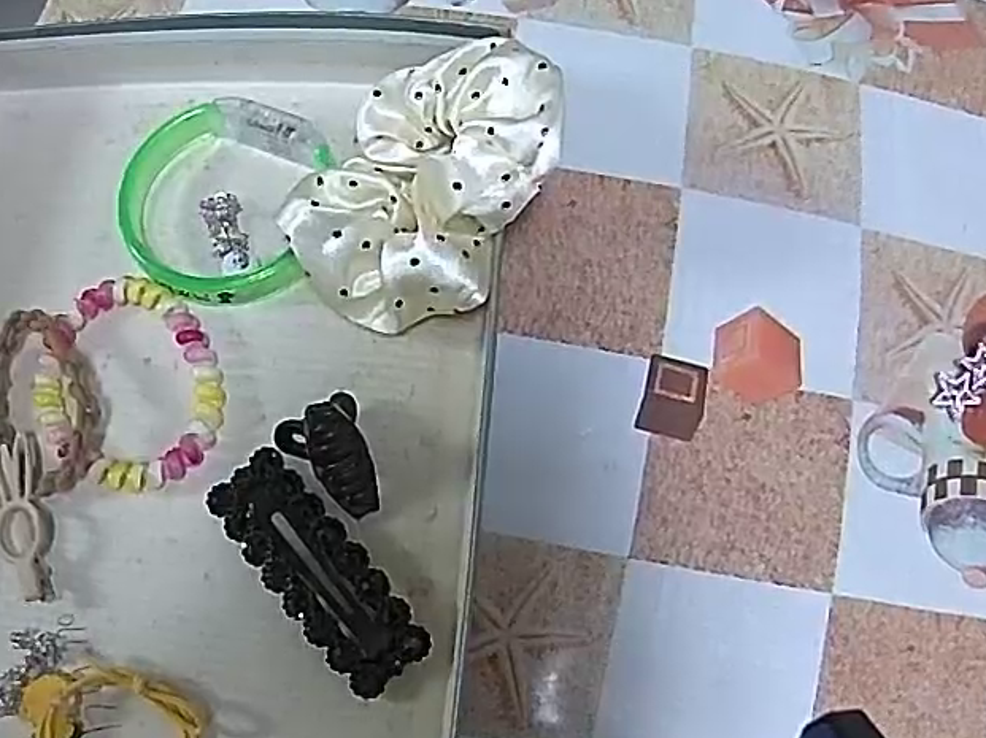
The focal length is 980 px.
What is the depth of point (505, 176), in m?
0.264
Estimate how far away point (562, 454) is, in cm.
30.1
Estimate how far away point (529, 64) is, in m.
0.267
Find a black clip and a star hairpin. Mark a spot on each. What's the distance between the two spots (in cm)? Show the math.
Black clip: pixel (326, 440), depth ~ 28.5 cm
Star hairpin: pixel (978, 375), depth ~ 28.6 cm
Gap in the image plane ~ 22.0 cm
Depth gap = 28.6 - 28.5 = 0.1 cm
Total distance = sqrt(gap in the image plane**2 + depth gap**2) = sqrt(22.0**2 + 0.1**2) = 22.0 cm
